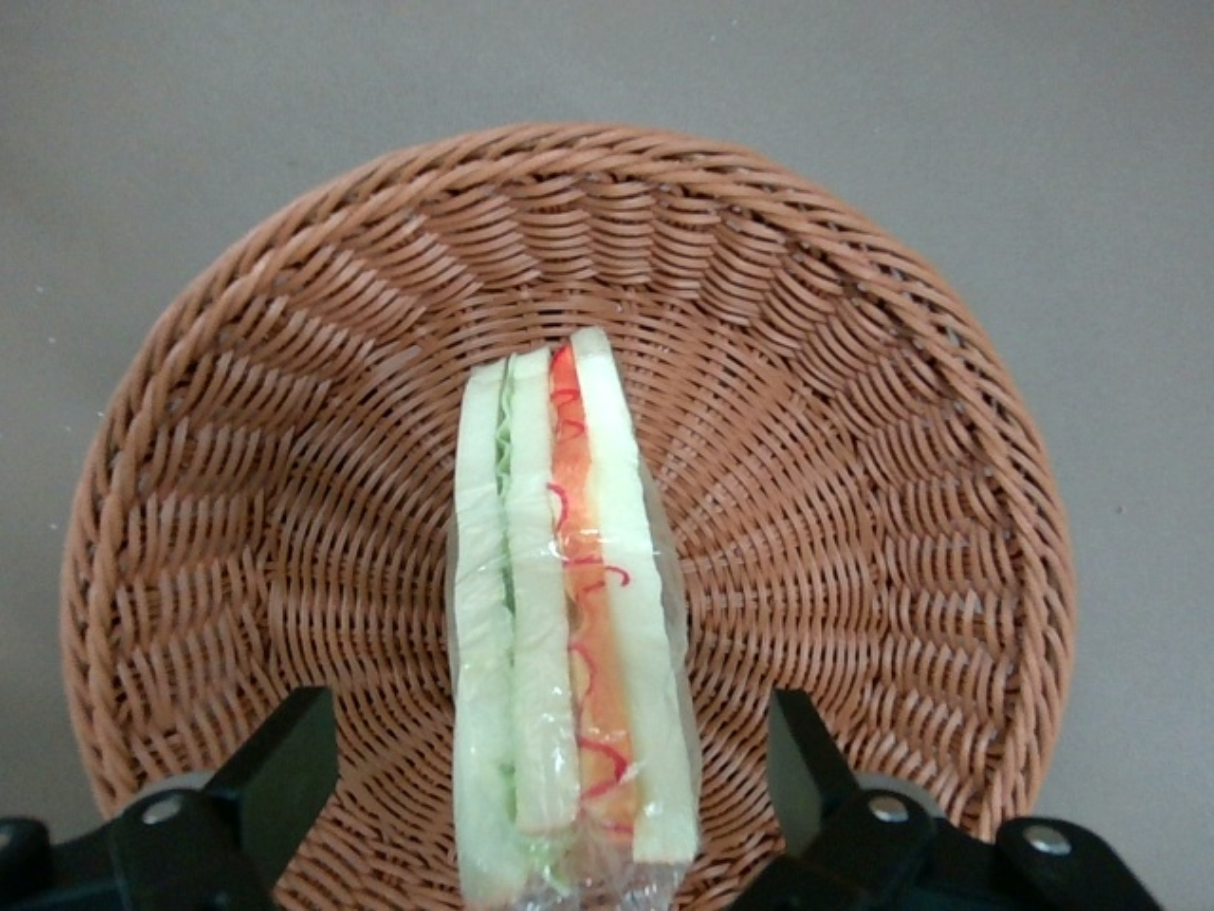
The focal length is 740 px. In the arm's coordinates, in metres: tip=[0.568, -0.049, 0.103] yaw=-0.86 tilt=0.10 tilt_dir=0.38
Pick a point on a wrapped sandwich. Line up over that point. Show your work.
Wrapped sandwich: at (568, 636)
Spot straight below the gripper: (557, 701)
Offset right in the picture ≈ 0.003 m
Offset up in the picture ≈ 0.014 m
Picture right, in the arm's axes = (cos(yaw), sin(yaw)) = (cos(-0.86), sin(-0.86)) = (0.652, -0.758)
Picture up, in the arm's axes = (-sin(yaw), cos(yaw)) = (0.758, 0.652)
Move = offset right × picture right + offset up × picture up = 0.003 × (0.652, -0.758) + 0.014 × (0.758, 0.652) = (0.013, 0.007) m
Target = tip + move = (0.568, -0.049) + (0.013, 0.007) = (0.581, -0.042) m
Length of the move = √(0.013² + 0.007²) = 0.015 m
Lined up before moving (within 0.02 m)? 0.015 < 0.02, so yes
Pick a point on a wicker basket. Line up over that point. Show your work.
Wicker basket: at (862, 448)
Spot straight below the gripper: (557, 701)
Offset right in the picture ≈ 0.101 m
Offset up in the picture ≈ 0.052 m
Picture right, in the arm's axes = (cos(yaw), sin(yaw)) = (cos(-0.86), sin(-0.86)) = (0.652, -0.758)
Picture up, in the arm's axes = (-sin(yaw), cos(yaw)) = (0.758, 0.652)
Move = offset right × picture right + offset up × picture up = 0.101 × (0.652, -0.758) + 0.052 × (0.758, 0.652) = (0.105, -0.043) m
Target = tip + move = (0.568, -0.049) + (0.105, -0.043) = (0.673, -0.092) m
Length of the move = √(0.105² + (-0.043)²) = 0.113 m
Lined up before moving (within 0.02 m)? 0.113 ≥ 0.02, so no
